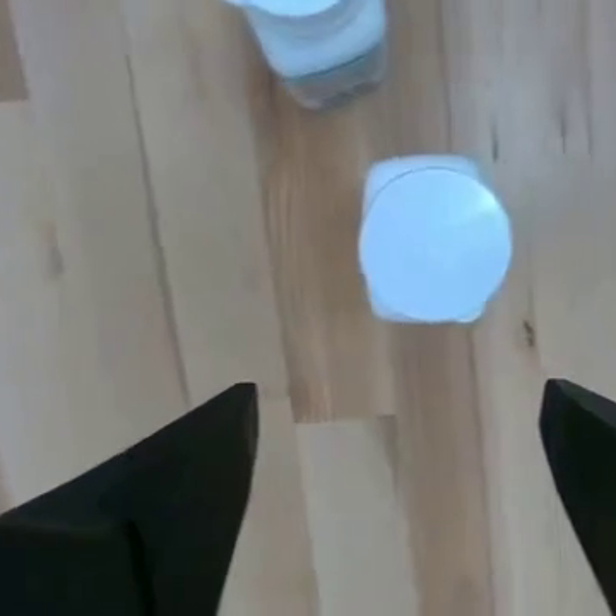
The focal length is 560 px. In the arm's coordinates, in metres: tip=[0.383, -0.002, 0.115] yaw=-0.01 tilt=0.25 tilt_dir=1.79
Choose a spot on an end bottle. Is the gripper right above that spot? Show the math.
End bottle: pixel (435, 240)
Spot straight below the gripper: (391, 322)
Error right in the picture: about 0.009 m
Error up in the picture: about 0.033 m
Picture right, in the arm's axes = (cos(yaw), sin(yaw)) = (cos(-0.01), sin(-0.01)) = (1.000, -0.010)
Picture up, in the arm's axes = (-sin(yaw), cos(yaw)) = (0.010, 1.000)
Move = error right * picture right + error up * picture up = 0.009 * (1.000, -0.010) + 0.033 * (0.010, 1.000) = (0.009, 0.033) m
New position = tip + move = (0.383, -0.002) + (0.009, 0.033) = (0.392, 0.031) m
Length of the move = sqrt(0.009^2 + 0.033^2) = 0.034 m
Lined up (within 0.02 m)? 0.034 >= 0.02, so no
